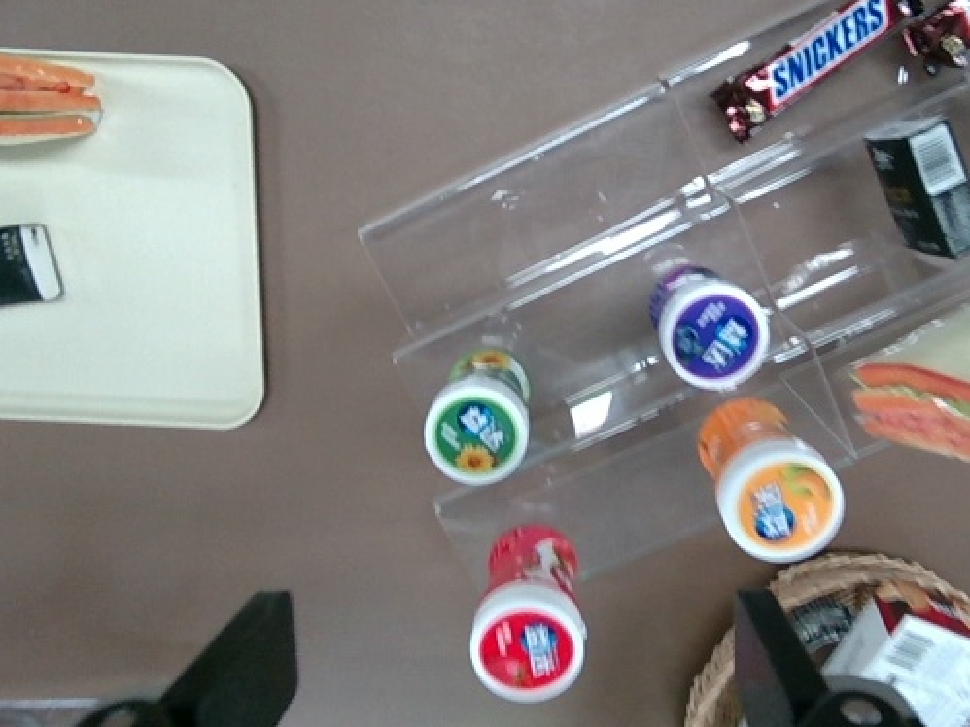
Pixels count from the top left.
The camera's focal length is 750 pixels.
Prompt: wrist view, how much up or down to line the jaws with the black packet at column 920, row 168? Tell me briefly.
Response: Just 4.4 inches up.

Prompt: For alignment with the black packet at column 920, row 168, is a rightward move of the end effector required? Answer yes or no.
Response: Yes.

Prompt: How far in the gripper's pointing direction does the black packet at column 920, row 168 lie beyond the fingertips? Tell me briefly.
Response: 10.0 inches along the approach axis.

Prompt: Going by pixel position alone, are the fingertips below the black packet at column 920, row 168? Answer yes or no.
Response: Yes.

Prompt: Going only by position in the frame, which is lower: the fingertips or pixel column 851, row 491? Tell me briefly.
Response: In the frame, the fingertips appear lower than pixel column 851, row 491.

